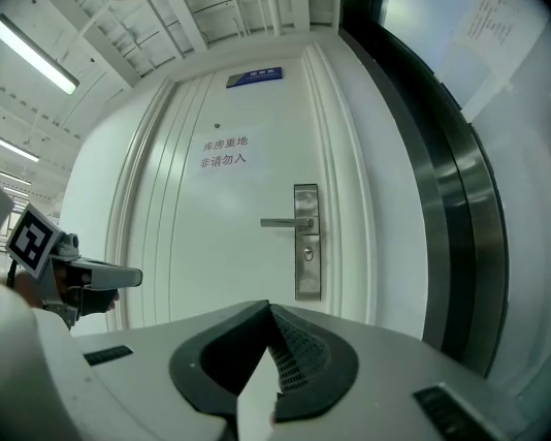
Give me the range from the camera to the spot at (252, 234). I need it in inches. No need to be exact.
18
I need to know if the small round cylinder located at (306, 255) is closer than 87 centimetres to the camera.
Yes
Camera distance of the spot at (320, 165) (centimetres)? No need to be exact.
48
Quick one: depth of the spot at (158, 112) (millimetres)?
658
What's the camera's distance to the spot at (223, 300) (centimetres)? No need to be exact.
42
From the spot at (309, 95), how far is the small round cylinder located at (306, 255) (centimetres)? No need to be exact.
65
